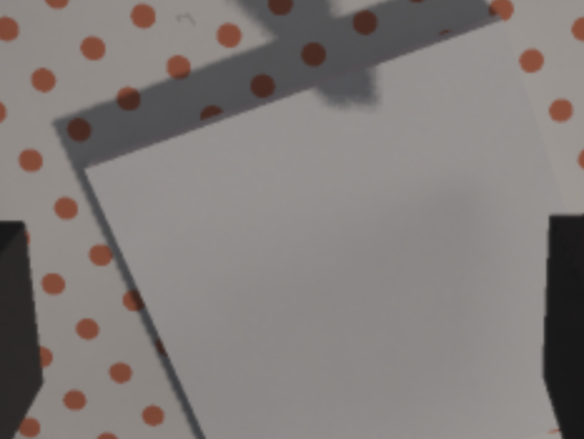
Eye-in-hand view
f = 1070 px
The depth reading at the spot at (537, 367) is 6.8 inches.
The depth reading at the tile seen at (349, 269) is 6.7 inches.
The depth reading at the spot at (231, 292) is 6.8 inches.
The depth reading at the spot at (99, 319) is 7.1 inches.
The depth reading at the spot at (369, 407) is 7.0 inches.
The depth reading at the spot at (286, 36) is 6.4 inches.
